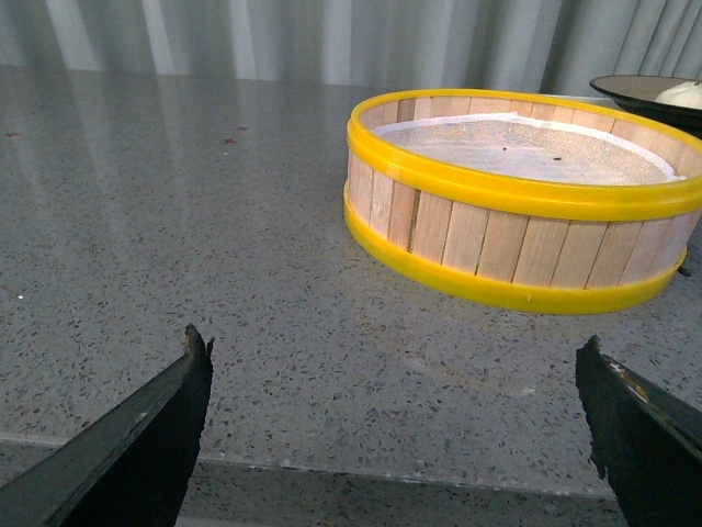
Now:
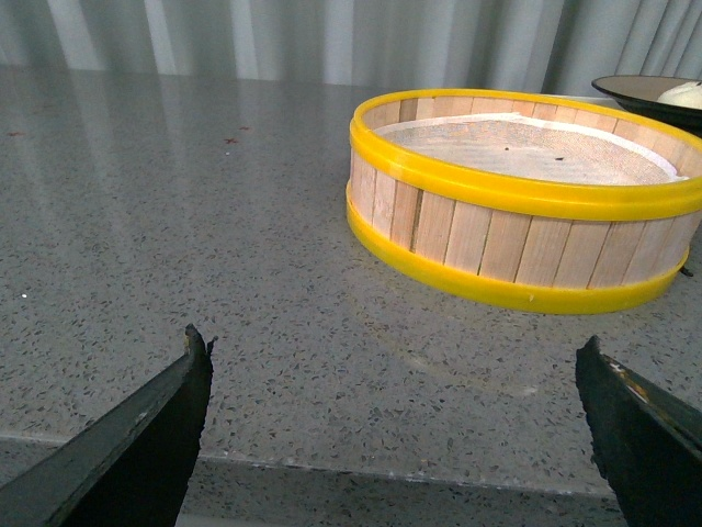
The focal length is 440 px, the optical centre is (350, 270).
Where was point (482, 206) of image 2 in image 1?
[479, 207]
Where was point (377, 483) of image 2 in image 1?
[374, 484]
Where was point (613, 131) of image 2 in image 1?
[611, 131]
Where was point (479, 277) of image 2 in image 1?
[477, 277]
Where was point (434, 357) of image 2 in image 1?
[432, 357]
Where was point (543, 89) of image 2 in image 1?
[541, 89]
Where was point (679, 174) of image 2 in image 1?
[677, 173]
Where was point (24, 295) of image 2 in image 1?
[20, 297]
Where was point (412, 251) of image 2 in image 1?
[410, 252]
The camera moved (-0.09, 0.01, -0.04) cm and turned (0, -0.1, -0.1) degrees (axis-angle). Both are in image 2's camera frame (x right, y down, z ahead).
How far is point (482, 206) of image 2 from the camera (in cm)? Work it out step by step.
In image 1: (479, 207)
Lens distortion: small
Without the rotation = (479, 207) rotated by (0, 0.1, 0.1) degrees = (480, 207)
Parallax in x = 480 - 482 = -2 px, too small to triangulate
Estimated depth ≈ 20.1 cm
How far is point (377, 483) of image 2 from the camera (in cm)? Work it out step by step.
In image 1: (374, 484)
Lens distortion: small
Without the rotation = (374, 484) rotated by (0, 0.1, 0.1) degrees = (374, 484)
Parallax in x = 374 - 377 = -3 px, too small to triangulate
Estimated depth ≈ 14.5 cm
